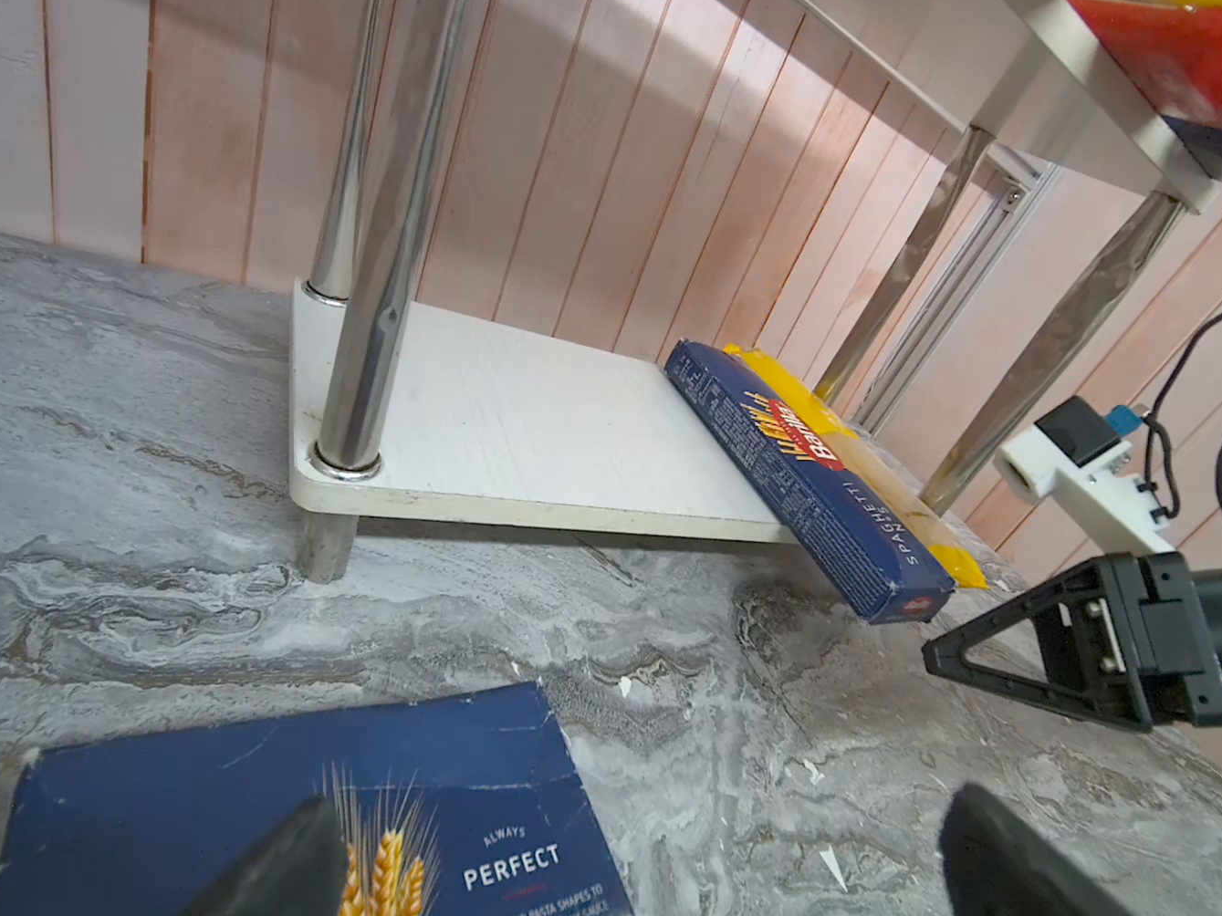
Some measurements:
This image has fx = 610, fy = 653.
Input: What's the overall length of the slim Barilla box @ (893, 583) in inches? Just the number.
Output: 10.2
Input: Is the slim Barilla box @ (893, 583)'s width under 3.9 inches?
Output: Yes.
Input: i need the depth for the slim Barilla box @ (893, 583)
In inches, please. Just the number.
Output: 13.4
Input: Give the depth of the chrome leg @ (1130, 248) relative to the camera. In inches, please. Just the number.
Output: 15.9
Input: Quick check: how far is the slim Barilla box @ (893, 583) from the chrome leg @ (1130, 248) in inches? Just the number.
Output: 10.9
